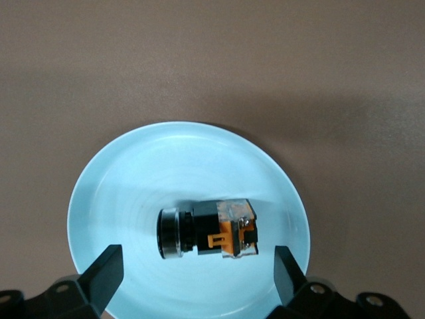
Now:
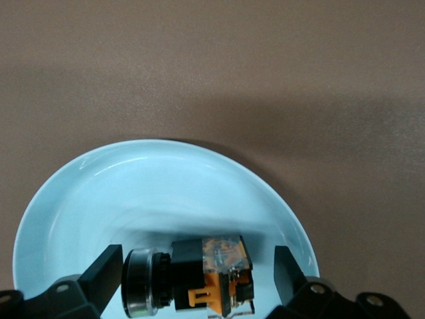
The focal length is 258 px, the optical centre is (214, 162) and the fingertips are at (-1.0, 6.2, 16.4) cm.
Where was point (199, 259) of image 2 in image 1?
[215, 213]
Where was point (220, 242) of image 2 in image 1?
[230, 204]
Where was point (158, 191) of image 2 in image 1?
[181, 164]
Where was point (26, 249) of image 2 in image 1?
[76, 213]
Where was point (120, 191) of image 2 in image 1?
[150, 165]
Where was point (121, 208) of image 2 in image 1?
[151, 179]
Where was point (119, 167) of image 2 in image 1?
[150, 145]
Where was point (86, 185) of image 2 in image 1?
[122, 161]
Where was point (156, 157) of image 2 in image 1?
[179, 137]
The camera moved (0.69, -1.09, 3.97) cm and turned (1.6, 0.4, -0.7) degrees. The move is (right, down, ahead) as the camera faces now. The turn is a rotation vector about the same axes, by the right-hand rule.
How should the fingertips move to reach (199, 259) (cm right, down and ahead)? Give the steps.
In image 1: (215, 213)
Lens distortion: small
With the camera's turn undone = (215, 213) rotated by (-1.6, -0.4, 0.7) degrees = (213, 221)
Parallax in y = 221 - 259 = -38 px
Pixels from centre = 221 - 162 = 59 px
Depth = (focal length * move down - pixels from centre * move ahead) / parallax = (258 * (-1.09) - 59 * 3.97) / (-38) = (-281.22 - 234.23) / (-38) = -515.45 / (-38) = 13.6 cm
Right of the camera = (x - centre x) * depth / focal length = (199 - 214) * 13.6 / 258 = -0.8 cm
Down from the camera = (y - centre y) * depth / focal length = (259 - 162) * 13.6 / 258 = 5.1 cm
From the fingertips = (right, down, depth) - fingertips = (-0.8, 5.1, 13.6) - (-1.0, 6.2, 16.4) = (0.2, -1.1, -2.8) cm
Would closing now pinch that exact spot? maybe
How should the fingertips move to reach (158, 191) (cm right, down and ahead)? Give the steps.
In image 1: (181, 164)
Lens distortion: small
With the camera's turn undone = (181, 164) rotated by (-1.6, -0.4, 0.7) degrees = (179, 171)
Parallax in x = 179 - 158 = 21 px
Pixels from centre = 179 - 214 = -35 px
Depth = (focal length * move right - pixels from centre * move ahead) / parallax = (258 * 0.69 - (-35) * 3.97) / 21 = (178.02 - (-138.95)) / 21 = 316.97 / 21 = 15.1 cm
Right of the camera = (x - centre x) * depth / focal length = (158 - 214) * 15.1 / 258 = -3.3 cm
Down from the camera = (y - centre y) * depth / focal length = (191 - 162) * 15.1 / 258 = 1.7 cm
From the fingertips = (right, down, depth) - fingertips = (-3.3, 1.7, 15.1) - (-1.0, 6.2, 16.4) = (-2.3, -4.5, -1.3) cm
Would closing now pinch that exact spot? no
